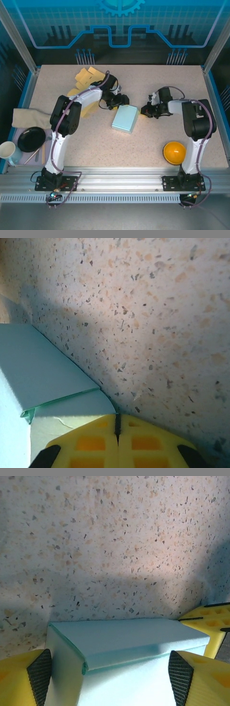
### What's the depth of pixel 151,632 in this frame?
roughly 0.117 m

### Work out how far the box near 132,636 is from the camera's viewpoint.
roughly 0.103 m

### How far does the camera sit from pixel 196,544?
roughly 0.164 m

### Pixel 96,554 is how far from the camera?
roughly 0.107 m

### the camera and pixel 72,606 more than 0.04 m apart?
yes

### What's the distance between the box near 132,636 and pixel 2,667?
roughly 0.062 m

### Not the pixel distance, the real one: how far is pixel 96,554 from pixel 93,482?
roughly 0.036 m

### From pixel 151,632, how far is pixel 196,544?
roughly 0.095 m

